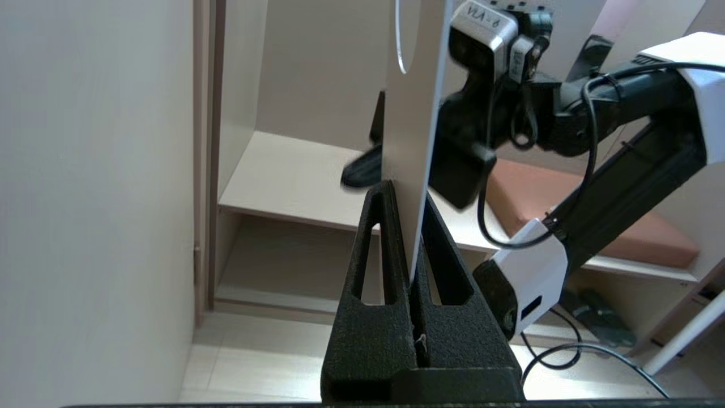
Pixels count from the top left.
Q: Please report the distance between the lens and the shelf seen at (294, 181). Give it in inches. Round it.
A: Maybe 41 in.
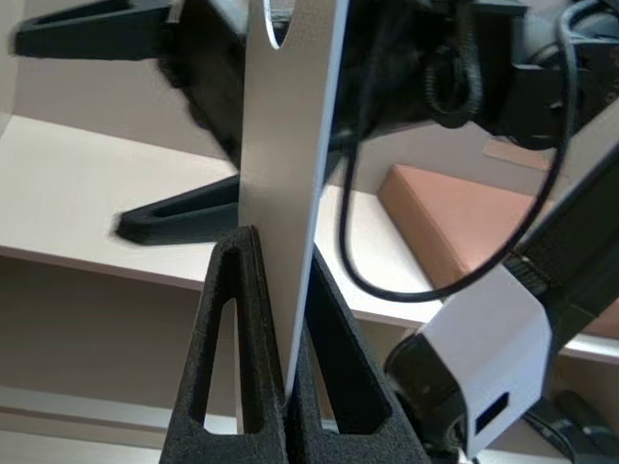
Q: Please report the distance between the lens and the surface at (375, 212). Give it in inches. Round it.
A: Maybe 51 in.
